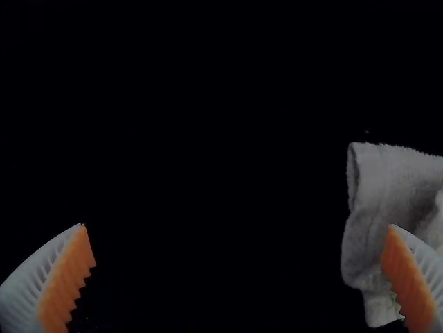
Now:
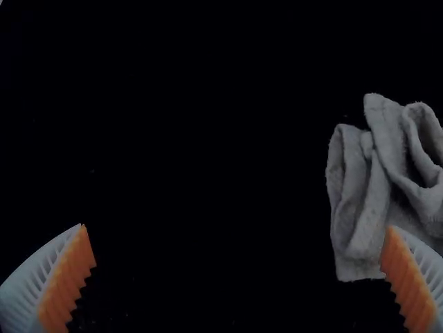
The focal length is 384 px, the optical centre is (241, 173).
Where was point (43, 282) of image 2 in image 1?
on the gripper
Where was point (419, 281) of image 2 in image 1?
on the gripper
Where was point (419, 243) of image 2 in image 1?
on the gripper
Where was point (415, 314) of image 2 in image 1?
on the gripper
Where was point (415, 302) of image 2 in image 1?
on the gripper
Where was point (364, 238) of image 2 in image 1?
hidden
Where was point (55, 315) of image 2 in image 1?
on the gripper
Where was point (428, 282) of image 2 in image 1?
on the gripper
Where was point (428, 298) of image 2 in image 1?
on the gripper
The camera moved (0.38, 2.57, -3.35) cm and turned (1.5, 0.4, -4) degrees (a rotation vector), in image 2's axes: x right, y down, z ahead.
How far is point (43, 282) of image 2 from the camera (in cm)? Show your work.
Match in image 1: it moves with the camera, so can't triangulate
Depth by eye ≈ 9.2 cm
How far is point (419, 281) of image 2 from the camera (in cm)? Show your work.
Match in image 1: it moves with the camera, so can't triangulate
Depth by eye ≈ 9.4 cm
